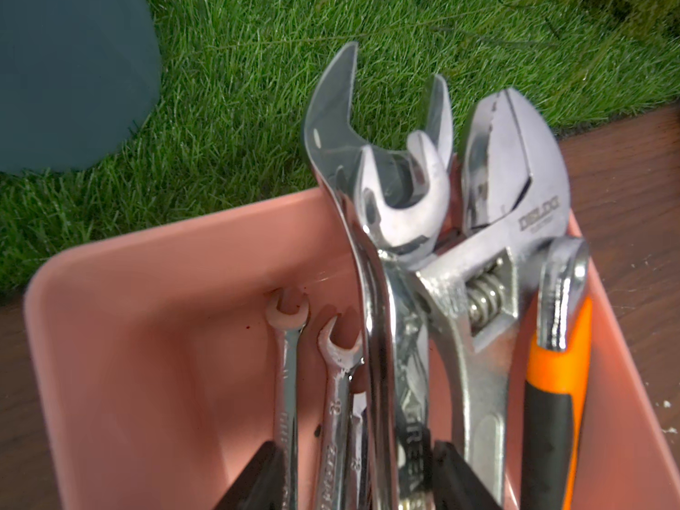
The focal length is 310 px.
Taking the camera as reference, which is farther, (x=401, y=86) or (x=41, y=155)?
(x=401, y=86)

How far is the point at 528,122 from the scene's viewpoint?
92mm

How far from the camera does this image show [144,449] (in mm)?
98

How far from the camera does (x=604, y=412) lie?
3.99 inches

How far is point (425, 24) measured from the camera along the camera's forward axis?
0.200 m

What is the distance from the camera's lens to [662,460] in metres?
0.090

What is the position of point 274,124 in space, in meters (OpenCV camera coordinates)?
(-0.035, -0.065, 0.170)

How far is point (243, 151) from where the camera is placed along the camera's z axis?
0.543 ft

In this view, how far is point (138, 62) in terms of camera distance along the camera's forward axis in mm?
133

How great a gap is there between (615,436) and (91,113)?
0.734 ft

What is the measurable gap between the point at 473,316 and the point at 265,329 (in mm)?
106

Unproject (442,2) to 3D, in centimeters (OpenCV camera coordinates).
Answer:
(6.8, -15.5, 20.5)

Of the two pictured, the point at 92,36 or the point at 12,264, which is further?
the point at 12,264

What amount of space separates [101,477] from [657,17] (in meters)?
0.375

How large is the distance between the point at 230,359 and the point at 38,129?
0.113 meters

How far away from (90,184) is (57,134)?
0.095 feet

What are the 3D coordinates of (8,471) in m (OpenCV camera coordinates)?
(-0.140, 0.086, 0.134)

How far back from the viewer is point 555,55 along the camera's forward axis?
0.213m

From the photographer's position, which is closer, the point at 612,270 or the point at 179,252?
the point at 179,252

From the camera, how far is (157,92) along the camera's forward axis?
0.156m

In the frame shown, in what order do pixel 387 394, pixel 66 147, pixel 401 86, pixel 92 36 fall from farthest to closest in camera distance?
pixel 401 86 > pixel 66 147 > pixel 92 36 > pixel 387 394

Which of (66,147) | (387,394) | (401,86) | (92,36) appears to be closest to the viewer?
(387,394)

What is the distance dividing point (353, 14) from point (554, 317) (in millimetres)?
193
